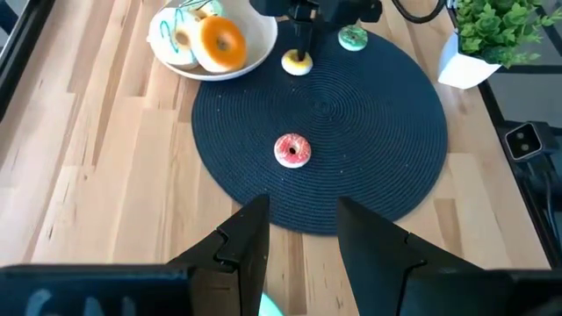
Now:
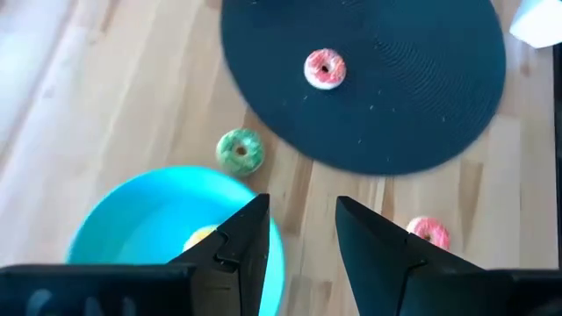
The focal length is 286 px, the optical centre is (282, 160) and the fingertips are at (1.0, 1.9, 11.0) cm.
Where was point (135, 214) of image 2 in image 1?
out of view
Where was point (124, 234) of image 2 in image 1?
out of view
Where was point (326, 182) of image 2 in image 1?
[318, 252]
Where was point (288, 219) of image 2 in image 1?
[292, 302]
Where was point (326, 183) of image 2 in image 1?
[319, 254]
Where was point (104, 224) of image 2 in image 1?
out of view
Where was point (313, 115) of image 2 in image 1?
[292, 192]
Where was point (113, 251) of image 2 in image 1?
out of view
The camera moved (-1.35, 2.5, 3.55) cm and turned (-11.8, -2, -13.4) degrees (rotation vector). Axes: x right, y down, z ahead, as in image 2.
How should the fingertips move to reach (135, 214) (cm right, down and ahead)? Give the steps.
In image 1: out of view, so can't triangulate
Depth ≈ 30.2 cm
Right of the camera ≈ -15.7 cm
Down from the camera ≈ 5.7 cm
From the fingertips = (right, down, depth) - fingertips = (-15.7, 5.7, 30.2) - (1.0, 1.9, 11.0) = (-16.7, 3.8, 19.2) cm
Would the fingertips close on that exact spot? no
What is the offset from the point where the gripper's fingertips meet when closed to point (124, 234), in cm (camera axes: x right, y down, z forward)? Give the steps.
In image 1: out of view, so can't triangulate
Depth ≈ 29.7 cm
Right of the camera ≈ -16.7 cm
Down from the camera ≈ 7.8 cm
From the fingertips = (right, down, depth) - fingertips = (-16.7, 7.8, 29.7) - (1.0, 1.9, 11.0) = (-17.7, 5.9, 18.7) cm
Would the fingertips close on that exact spot? no
